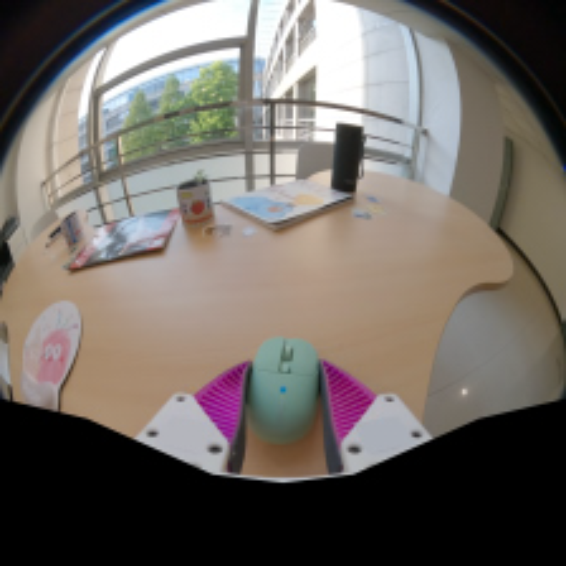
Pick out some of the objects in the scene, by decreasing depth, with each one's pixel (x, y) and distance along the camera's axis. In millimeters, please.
1. grey chair: [312, 157]; 1182 mm
2. black cylindrical speaker: [349, 140]; 497 mm
3. magazine: [276, 205]; 467 mm
4. magazine: [142, 233]; 397 mm
5. white mug: [195, 200]; 385 mm

